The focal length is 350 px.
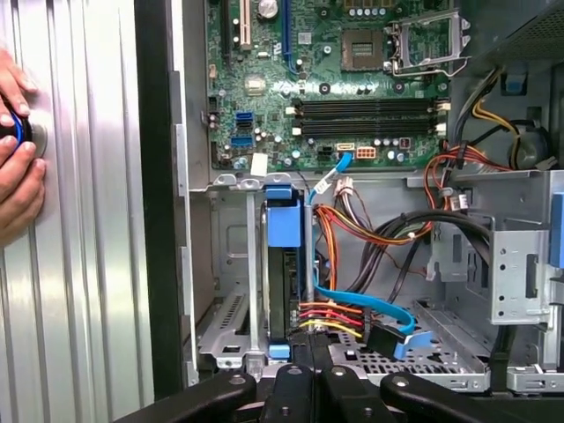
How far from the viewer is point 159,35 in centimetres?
20.6

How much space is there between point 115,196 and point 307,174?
219mm

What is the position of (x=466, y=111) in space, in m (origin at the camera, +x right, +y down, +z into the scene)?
(0.183, -0.103, 0.343)

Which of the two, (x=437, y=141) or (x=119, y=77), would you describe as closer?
(x=437, y=141)

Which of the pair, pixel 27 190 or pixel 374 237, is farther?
pixel 27 190

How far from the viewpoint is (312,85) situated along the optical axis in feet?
1.175

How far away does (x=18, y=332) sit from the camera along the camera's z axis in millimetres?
406

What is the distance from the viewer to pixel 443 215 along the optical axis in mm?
299

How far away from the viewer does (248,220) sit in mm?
233

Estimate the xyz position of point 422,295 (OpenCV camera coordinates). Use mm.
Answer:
(156, 89, 384)

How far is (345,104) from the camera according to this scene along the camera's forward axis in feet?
1.158

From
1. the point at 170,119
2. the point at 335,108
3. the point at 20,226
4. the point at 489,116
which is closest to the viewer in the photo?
the point at 170,119

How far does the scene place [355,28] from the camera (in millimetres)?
351

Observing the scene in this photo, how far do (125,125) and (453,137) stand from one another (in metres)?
0.350

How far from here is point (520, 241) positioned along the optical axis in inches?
8.62

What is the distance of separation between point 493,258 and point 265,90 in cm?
25.9

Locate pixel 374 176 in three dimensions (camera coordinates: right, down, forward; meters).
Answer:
(0.099, -0.041, 0.371)

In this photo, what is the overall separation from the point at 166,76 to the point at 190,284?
0.424 ft

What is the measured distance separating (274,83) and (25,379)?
447 mm

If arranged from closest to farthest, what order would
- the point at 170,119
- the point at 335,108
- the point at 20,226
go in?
the point at 170,119, the point at 335,108, the point at 20,226

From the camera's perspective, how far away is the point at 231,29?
35.2cm

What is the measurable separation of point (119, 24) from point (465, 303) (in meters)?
0.461

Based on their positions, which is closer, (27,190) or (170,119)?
(170,119)
